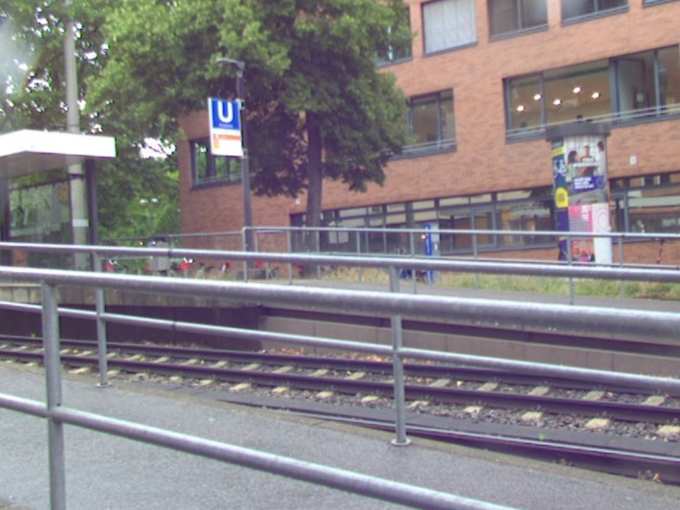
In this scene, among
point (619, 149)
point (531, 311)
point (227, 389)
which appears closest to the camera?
point (227, 389)

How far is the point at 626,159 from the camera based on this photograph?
92.7 ft

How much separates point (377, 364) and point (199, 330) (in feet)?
16.9

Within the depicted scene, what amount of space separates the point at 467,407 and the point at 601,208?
46.7 ft

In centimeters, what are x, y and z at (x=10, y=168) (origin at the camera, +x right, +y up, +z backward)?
(-732, 188, -2006)

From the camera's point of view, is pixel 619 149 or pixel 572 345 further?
pixel 619 149

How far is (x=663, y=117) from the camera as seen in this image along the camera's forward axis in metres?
27.8

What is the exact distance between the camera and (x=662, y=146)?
2757 cm

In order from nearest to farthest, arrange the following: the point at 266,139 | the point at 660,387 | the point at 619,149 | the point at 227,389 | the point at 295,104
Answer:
the point at 660,387, the point at 227,389, the point at 295,104, the point at 266,139, the point at 619,149

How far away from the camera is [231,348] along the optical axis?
15.5 m

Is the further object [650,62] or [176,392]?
[650,62]

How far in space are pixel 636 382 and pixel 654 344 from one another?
118 centimetres

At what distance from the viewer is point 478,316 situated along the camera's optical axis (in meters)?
12.1

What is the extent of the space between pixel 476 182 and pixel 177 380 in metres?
21.1

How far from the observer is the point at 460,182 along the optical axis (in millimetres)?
31946

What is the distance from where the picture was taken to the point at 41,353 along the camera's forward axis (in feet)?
53.1

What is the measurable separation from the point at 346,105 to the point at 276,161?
275cm

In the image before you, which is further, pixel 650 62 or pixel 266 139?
pixel 650 62

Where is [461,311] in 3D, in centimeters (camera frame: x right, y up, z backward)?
(166, -74, -1232)

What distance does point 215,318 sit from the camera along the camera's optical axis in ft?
51.7

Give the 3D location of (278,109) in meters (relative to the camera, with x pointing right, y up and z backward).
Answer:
(-1.75, 4.03, -25.68)

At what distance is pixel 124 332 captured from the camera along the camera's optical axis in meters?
17.4

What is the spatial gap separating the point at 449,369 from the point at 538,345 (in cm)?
122
